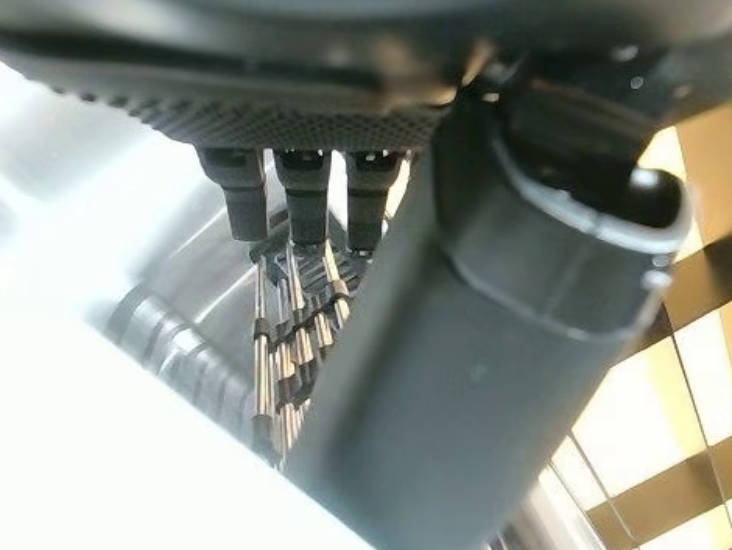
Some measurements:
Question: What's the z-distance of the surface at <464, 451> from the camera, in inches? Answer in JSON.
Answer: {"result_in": 2.7}

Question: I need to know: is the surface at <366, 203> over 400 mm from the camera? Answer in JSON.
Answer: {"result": false}

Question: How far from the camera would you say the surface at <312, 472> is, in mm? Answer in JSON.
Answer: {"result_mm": 79}

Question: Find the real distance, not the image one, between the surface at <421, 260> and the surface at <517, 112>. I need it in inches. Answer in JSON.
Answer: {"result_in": 0.8}

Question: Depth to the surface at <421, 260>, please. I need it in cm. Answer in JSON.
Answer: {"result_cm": 6.0}

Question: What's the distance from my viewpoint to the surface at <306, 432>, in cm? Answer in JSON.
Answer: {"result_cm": 8.2}

